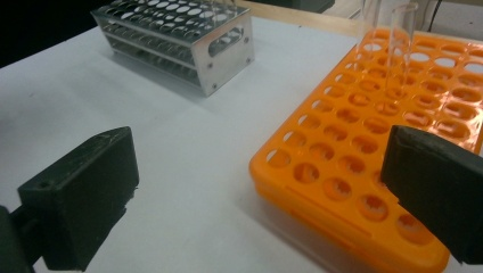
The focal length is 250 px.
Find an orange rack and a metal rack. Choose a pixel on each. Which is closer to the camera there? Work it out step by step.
Orange rack: pixel (376, 137), depth ~ 18.1 cm
Metal rack: pixel (182, 34), depth ~ 28.4 cm
Depths: 18.1 < 28.4
Answer: orange rack
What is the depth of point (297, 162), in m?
0.175
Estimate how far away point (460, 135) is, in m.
0.173
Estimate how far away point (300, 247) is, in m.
0.183
